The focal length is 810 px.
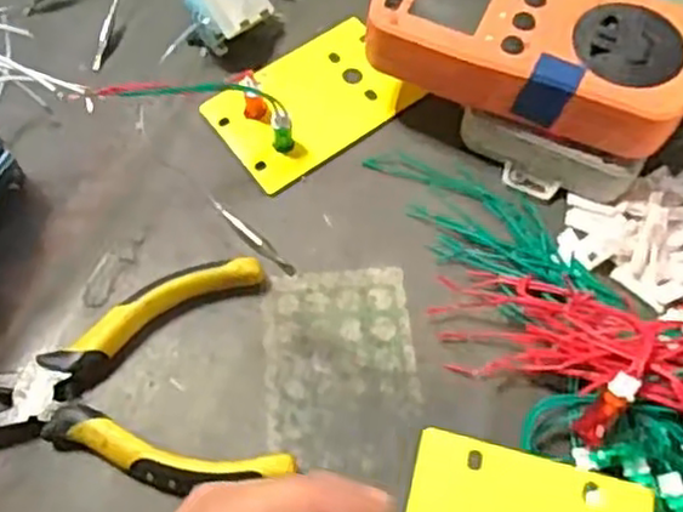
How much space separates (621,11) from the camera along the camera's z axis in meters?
0.339

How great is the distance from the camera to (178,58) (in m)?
0.394

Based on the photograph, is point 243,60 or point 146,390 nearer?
point 146,390

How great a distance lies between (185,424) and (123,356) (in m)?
0.038

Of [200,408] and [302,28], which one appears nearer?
[200,408]

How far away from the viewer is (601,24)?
334mm

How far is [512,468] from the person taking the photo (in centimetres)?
23.5

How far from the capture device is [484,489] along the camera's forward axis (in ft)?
0.768

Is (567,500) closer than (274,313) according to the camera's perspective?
Yes

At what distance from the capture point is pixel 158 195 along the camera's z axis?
36.3 cm

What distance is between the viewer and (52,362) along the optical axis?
312 millimetres

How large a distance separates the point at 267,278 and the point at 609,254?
143 millimetres

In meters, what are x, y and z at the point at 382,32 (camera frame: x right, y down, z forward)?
(0.016, -0.093, 0.334)

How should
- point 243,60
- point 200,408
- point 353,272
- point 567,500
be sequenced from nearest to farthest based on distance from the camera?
point 567,500, point 200,408, point 353,272, point 243,60

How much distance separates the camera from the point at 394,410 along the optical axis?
33.0 centimetres

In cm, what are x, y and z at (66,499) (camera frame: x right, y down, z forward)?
(-10.6, 9.3, 30.7)

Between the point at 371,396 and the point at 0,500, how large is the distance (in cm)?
14.9

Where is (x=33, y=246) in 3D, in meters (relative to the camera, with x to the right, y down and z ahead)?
(-0.138, -0.004, 0.351)

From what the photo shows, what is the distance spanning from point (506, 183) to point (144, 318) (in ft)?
0.557

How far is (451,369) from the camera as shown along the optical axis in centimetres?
33.9

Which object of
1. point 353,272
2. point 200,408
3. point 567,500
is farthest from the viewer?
point 353,272

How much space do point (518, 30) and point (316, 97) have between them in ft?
0.332

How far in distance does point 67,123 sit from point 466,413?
0.732ft
